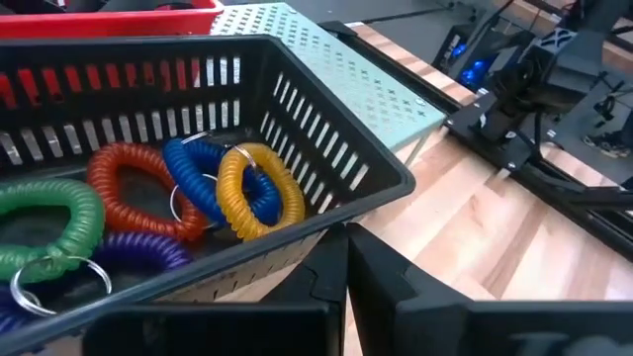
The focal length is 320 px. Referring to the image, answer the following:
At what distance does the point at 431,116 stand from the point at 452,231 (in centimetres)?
17.3

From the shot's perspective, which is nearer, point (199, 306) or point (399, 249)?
point (199, 306)

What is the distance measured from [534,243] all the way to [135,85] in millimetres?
456

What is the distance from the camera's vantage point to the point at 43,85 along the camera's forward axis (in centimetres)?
12.9

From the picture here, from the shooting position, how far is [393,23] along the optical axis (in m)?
3.163

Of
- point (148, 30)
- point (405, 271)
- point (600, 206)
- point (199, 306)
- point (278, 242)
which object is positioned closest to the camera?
point (199, 306)

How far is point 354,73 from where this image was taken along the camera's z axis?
0.281 metres

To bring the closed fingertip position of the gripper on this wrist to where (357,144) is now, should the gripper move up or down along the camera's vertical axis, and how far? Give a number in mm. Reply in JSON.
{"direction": "up", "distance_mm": 34}

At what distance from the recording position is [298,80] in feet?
0.505

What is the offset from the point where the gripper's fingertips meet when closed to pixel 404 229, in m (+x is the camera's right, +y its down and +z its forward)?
(0.086, 0.036, 0.252)

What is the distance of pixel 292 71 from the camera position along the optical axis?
0.156 metres

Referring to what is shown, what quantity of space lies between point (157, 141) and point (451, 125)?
17.55 inches

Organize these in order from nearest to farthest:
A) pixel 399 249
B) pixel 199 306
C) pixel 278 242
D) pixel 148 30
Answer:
pixel 199 306, pixel 278 242, pixel 148 30, pixel 399 249

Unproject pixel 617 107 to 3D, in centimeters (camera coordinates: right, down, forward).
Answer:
(236.0, -58.2, 250.2)

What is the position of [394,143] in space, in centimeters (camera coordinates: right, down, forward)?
(5.3, -2.6, 22.6)

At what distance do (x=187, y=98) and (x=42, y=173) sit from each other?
0.243 ft

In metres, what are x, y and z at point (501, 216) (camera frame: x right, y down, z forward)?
(0.243, 0.046, 0.423)

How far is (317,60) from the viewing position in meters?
0.278

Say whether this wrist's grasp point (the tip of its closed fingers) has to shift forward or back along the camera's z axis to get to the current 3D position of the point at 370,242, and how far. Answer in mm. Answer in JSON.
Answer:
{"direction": "back", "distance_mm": 22}

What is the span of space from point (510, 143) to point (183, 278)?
531 millimetres

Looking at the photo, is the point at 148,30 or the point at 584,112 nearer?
the point at 148,30

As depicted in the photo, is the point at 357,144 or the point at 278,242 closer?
the point at 278,242

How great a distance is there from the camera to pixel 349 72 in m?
0.279

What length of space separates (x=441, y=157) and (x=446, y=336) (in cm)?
47.0

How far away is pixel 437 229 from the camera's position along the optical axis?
375mm

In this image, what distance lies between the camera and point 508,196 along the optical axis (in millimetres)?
456

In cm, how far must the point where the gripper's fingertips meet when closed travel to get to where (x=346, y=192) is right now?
3.3
